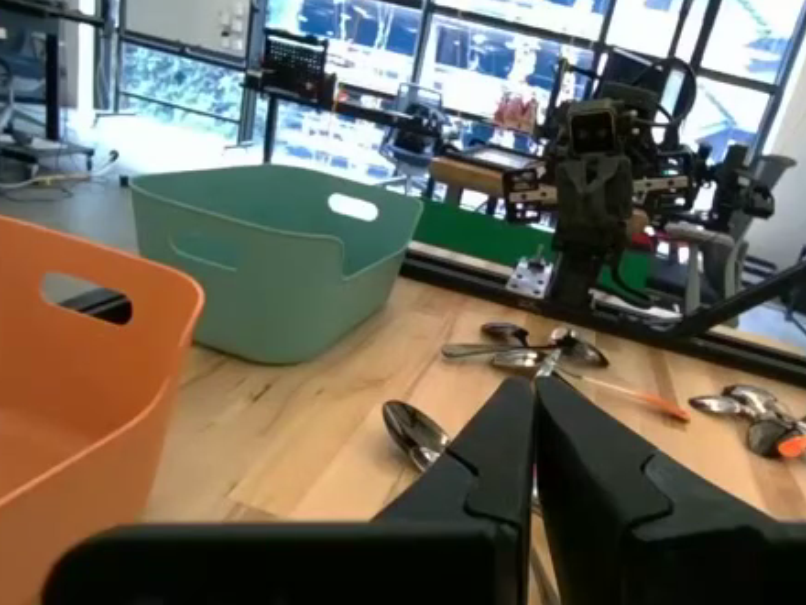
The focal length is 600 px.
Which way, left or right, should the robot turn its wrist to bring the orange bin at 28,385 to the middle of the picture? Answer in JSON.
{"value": "left"}
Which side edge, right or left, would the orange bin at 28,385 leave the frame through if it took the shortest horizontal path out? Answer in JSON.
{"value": "left"}
